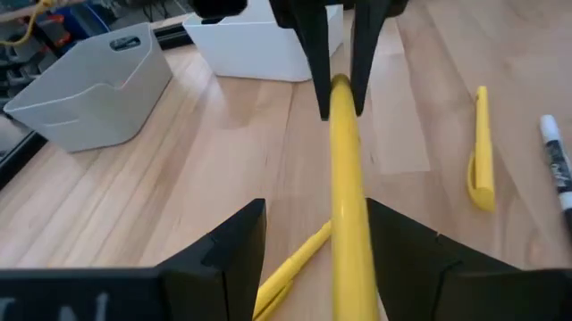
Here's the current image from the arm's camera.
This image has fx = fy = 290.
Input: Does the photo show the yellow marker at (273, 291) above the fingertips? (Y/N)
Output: N
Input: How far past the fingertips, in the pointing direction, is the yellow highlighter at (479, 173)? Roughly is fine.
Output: 0.10 m
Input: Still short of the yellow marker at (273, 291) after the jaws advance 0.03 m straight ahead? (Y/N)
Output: Y
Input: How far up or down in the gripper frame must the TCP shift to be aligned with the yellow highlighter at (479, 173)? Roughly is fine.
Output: 0.02 m down
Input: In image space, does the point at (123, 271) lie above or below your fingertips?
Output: below
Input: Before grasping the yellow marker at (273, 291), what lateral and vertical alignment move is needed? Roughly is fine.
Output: 0.02 m to the left / 0.09 m down
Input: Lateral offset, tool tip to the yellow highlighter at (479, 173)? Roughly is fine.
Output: 0.13 m to the right
